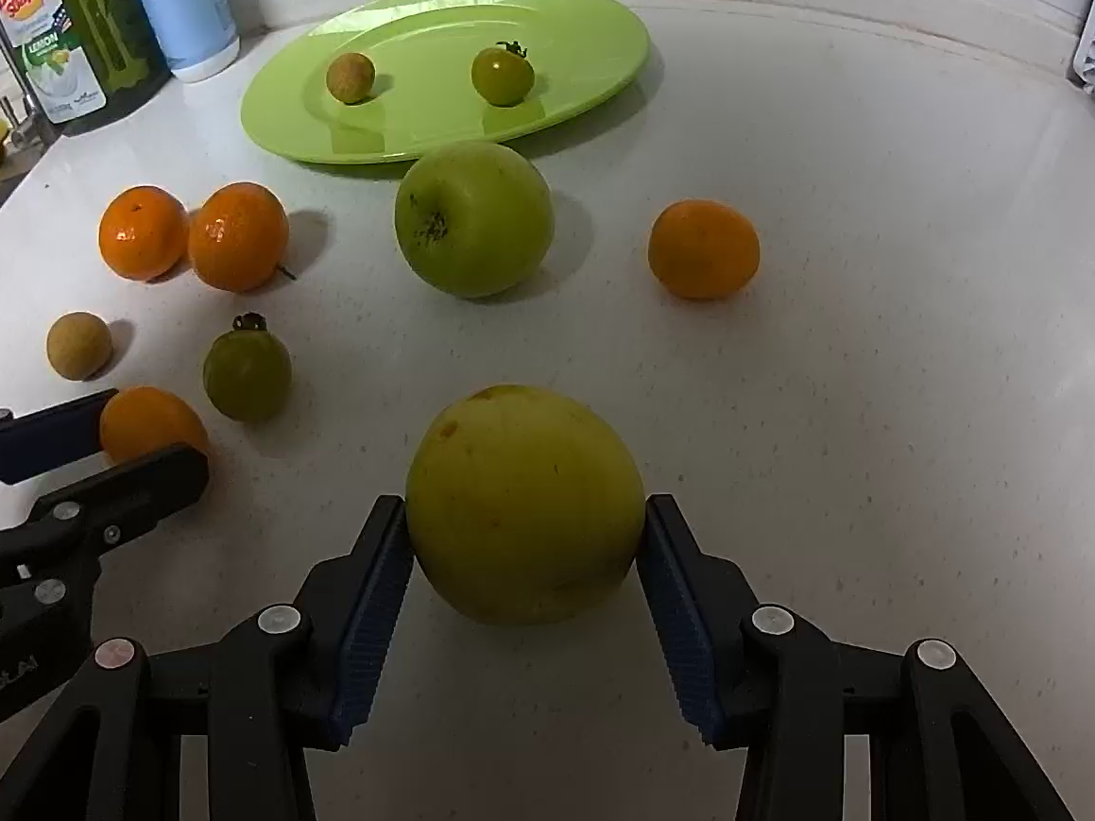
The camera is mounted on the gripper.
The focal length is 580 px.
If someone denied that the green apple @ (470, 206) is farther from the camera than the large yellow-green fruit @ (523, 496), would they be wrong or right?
wrong

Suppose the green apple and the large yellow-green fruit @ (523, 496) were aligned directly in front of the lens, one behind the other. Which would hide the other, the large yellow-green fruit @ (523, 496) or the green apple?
the large yellow-green fruit

